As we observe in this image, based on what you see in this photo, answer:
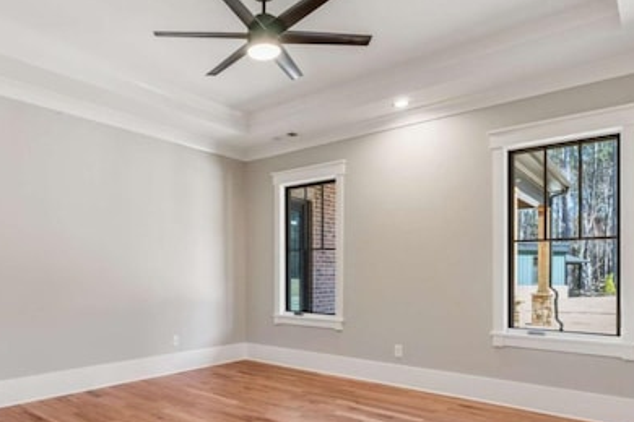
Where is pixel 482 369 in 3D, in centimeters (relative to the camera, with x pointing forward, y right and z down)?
(437, 145, 144)

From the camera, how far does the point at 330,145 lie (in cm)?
562

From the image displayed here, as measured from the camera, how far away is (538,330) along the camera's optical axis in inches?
170

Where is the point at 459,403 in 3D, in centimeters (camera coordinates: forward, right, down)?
(423, 123, 171)

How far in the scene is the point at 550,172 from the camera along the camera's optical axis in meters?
4.45

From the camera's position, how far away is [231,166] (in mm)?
6215

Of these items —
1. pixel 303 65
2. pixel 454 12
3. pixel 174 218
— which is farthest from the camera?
pixel 174 218

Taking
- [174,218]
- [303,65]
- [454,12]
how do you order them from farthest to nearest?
1. [174,218]
2. [303,65]
3. [454,12]

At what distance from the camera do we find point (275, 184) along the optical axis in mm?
6048

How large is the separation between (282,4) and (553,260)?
3.07 meters

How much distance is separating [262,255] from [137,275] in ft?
5.78

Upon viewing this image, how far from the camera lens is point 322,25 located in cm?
379

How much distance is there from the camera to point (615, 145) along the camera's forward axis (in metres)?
4.17

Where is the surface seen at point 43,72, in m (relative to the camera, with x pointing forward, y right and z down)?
(3.75, -2.26, -1.14)

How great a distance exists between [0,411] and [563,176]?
5.09 m

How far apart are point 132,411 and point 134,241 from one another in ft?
6.17

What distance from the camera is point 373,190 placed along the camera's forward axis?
5235 millimetres

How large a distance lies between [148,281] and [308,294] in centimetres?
201

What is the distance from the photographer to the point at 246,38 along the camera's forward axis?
10.2ft

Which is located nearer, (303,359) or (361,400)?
(361,400)

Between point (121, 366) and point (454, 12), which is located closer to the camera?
point (454, 12)

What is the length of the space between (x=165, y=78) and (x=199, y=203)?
5.43 ft

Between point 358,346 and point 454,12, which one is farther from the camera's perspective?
point 358,346
